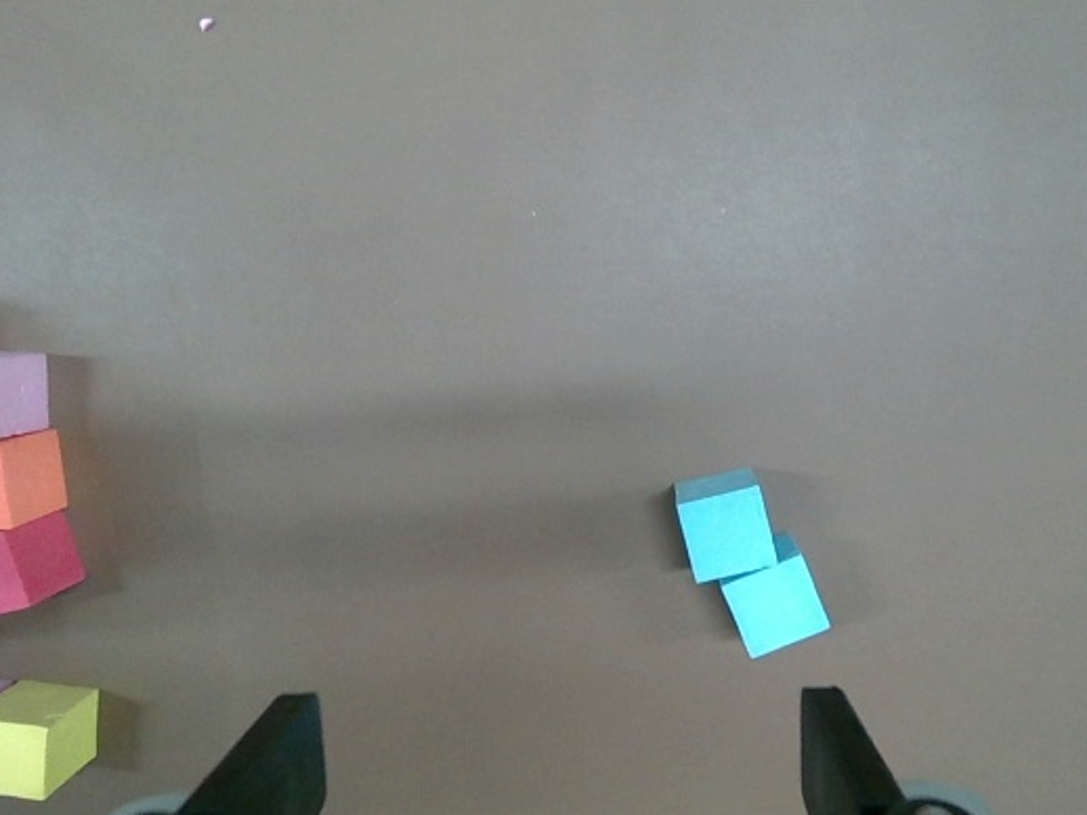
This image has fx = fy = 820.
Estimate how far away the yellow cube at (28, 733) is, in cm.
62.0
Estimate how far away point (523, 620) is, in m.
0.636
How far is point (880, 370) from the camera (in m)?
0.599
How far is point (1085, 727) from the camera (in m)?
0.631
